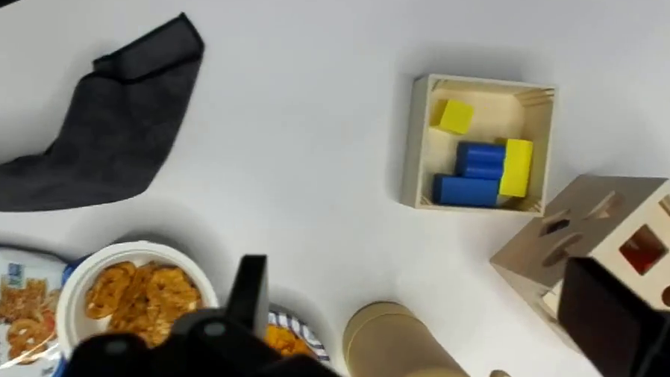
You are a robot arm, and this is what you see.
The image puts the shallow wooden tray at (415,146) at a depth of 57.5 centimeters.
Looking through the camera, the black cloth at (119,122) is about 54.4 centimeters away.
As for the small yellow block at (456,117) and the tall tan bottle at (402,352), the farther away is the small yellow block.
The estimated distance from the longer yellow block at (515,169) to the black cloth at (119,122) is 41.0 centimeters.
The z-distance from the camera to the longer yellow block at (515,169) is 58.3 centimeters.
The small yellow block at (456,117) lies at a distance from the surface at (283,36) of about 20.0 centimeters.
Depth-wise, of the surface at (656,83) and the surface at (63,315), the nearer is the surface at (63,315).
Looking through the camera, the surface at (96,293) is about 55.7 centimeters away.
